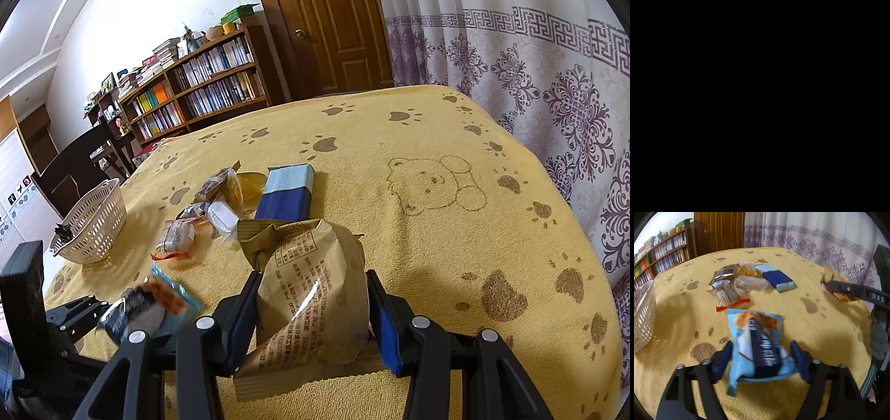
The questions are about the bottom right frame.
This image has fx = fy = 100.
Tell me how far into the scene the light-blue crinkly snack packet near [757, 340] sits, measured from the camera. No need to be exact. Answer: Roughly 9 cm.
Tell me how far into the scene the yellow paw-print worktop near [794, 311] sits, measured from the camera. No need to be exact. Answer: Roughly 17 cm.
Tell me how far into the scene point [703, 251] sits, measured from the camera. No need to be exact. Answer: Roughly 113 cm.
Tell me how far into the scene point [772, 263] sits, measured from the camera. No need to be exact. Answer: Roughly 31 cm.
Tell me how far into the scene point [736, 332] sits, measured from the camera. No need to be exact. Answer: Roughly 10 cm.
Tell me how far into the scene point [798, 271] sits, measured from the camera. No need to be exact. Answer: Roughly 29 cm.
